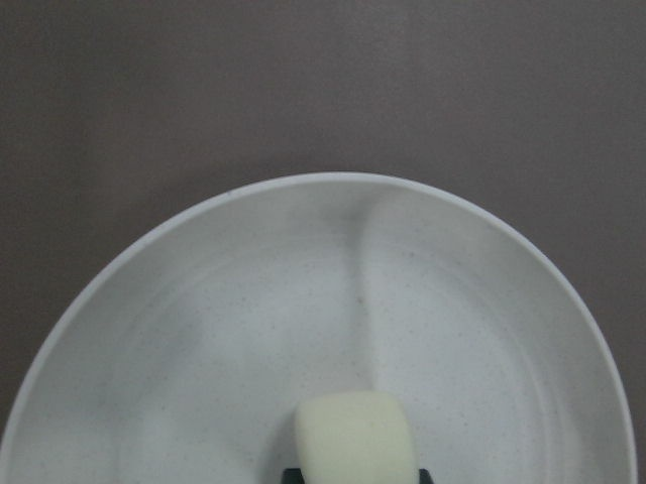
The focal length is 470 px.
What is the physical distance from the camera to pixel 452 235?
168 mm

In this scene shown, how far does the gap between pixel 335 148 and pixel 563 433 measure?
0.14 metres

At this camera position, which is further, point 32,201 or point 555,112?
point 555,112

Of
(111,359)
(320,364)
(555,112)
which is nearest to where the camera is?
(111,359)

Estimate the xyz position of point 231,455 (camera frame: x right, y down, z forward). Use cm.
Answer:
(-3.3, 7.6, 16.8)

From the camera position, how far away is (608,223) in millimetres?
202

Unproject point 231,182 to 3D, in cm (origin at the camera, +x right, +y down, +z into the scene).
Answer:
(-3.5, -2.4, 17.9)

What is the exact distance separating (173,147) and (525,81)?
0.489 feet

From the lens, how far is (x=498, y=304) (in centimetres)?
17.7

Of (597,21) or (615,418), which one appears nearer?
(615,418)

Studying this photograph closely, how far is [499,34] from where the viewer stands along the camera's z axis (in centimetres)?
20.0

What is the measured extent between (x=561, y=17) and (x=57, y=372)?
0.24m

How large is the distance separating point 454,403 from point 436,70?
135 millimetres

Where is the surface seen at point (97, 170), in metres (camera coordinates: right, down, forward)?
(-0.083, -0.027, 0.172)

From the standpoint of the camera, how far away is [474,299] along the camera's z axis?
0.18m

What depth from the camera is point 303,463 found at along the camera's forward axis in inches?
5.55

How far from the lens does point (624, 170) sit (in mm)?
205

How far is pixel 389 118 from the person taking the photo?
190 millimetres

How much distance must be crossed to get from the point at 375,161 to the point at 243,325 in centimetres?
8.2

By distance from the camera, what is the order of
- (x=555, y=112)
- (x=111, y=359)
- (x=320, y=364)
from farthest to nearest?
(x=555, y=112) > (x=320, y=364) > (x=111, y=359)

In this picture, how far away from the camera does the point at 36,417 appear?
14.0cm

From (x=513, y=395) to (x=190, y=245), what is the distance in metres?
0.13

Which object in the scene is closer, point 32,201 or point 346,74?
point 32,201
